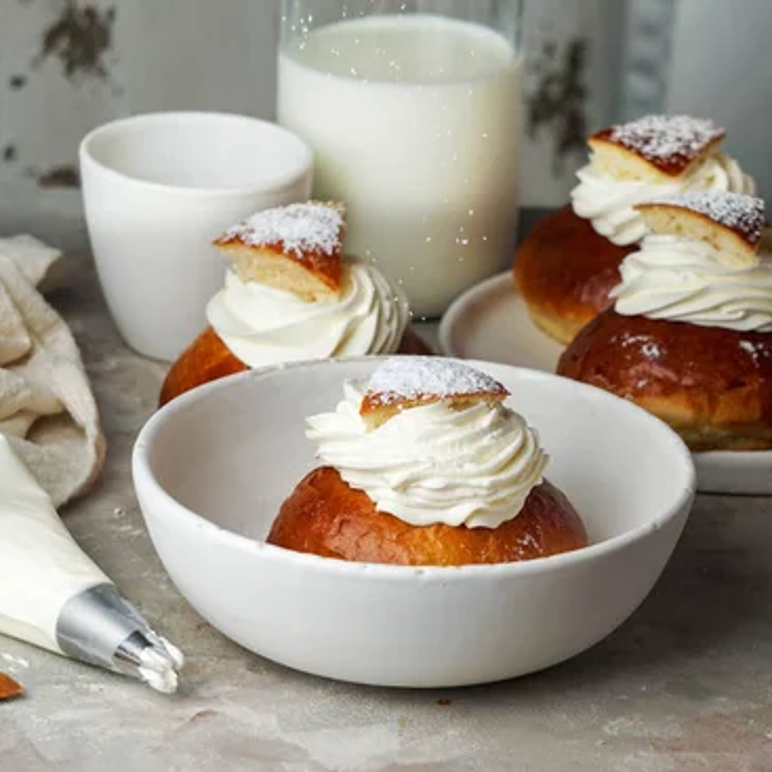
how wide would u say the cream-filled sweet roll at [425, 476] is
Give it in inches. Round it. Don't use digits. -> Three inches
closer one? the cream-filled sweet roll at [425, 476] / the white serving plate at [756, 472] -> The cream-filled sweet roll
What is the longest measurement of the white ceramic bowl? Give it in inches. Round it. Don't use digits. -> Six inches
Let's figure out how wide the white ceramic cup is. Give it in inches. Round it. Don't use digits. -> Three inches
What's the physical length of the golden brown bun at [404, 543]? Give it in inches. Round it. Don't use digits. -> Four inches
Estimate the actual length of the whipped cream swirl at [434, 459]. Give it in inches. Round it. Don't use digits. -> Three inches
